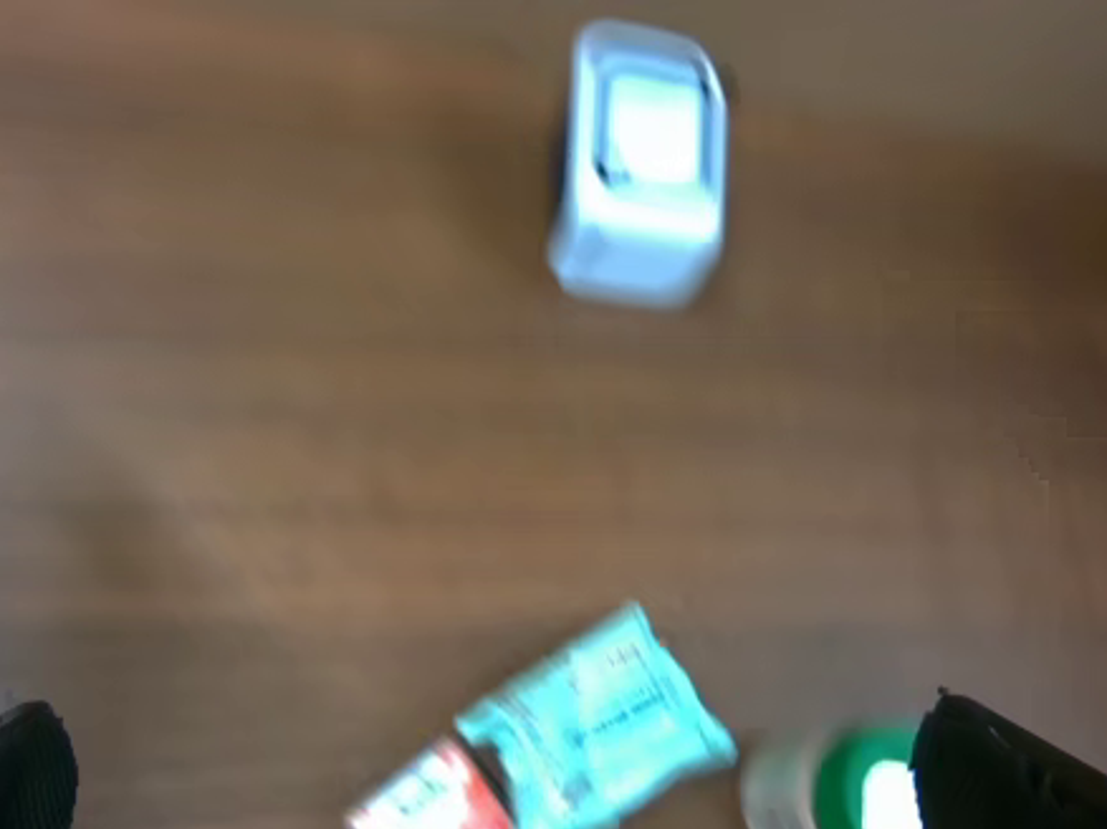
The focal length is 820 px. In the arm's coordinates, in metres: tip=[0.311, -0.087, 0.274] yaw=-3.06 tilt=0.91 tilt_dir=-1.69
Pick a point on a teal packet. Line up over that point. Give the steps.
Teal packet: pixel (592, 729)
Spot straight below the gripper: (332, 806)
Offset right in the picture: about 0.114 m
Offset up in the picture: about 0.034 m
Picture right, in the arm's axes = (cos(yaw), sin(yaw)) = (cos(-3.06), sin(-3.06)) = (-0.997, -0.082)
Picture up, in the arm's axes = (-sin(yaw), cos(yaw)) = (0.082, -0.997)
Move = offset right * picture right + offset up * picture up = 0.114 * (-0.997, -0.082) + 0.034 * (0.082, -0.997) = (-0.111, -0.043) m
Goal = tip + move = (0.311, -0.087) + (-0.111, -0.043) = (0.200, -0.130) m
Distance to move = sqrt((-0.111)^2 + (-0.043)^2) = 0.119 m
Lined up before moving (within 0.02 m)? 0.119 >= 0.02, so no
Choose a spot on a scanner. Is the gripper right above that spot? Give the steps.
Scanner: pixel (643, 165)
Spot straight below the gripper: (332, 806)
Offset right in the picture: about 0.134 m
Offset up in the picture: about 0.328 m
Picture right, in the arm's axes = (cos(yaw), sin(yaw)) = (cos(-3.06), sin(-3.06)) = (-0.997, -0.082)
Picture up, in the arm's axes = (-sin(yaw), cos(yaw)) = (0.082, -0.997)
Move = offset right * picture right + offset up * picture up = 0.134 * (-0.997, -0.082) + 0.328 * (0.082, -0.997) = (-0.107, -0.338) m
Goal = tip + move = (0.311, -0.087) + (-0.107, -0.338) = (0.204, -0.425) m
Distance to move = sqrt((-0.107)^2 + (-0.338)^2) = 0.355 m
Lined up (within 0.02 m)? 0.355 >= 0.02, so no
